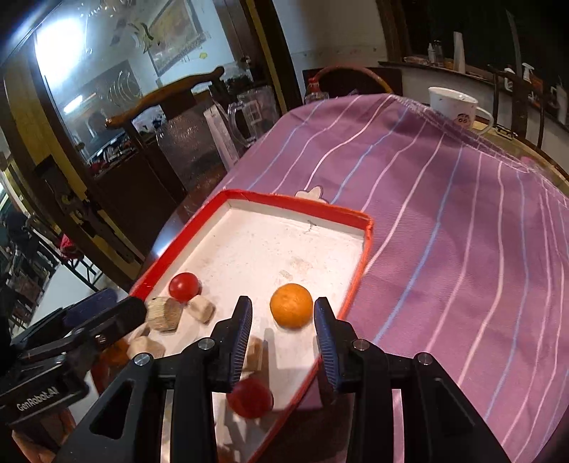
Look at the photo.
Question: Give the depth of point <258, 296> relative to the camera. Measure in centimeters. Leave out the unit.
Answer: 19.8

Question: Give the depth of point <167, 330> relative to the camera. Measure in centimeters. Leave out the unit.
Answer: 18.4

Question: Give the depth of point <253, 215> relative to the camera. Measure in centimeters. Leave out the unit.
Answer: 27.6

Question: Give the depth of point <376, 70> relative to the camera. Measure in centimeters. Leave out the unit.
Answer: 101.0

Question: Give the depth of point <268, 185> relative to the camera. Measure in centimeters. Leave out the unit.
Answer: 31.1

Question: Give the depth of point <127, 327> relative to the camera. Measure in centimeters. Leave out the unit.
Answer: 9.8

